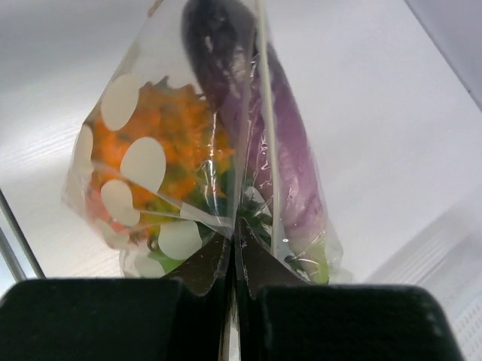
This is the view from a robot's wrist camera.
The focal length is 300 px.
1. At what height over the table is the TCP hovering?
22 cm
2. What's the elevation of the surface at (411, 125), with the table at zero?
0 cm
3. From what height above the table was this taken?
36 cm
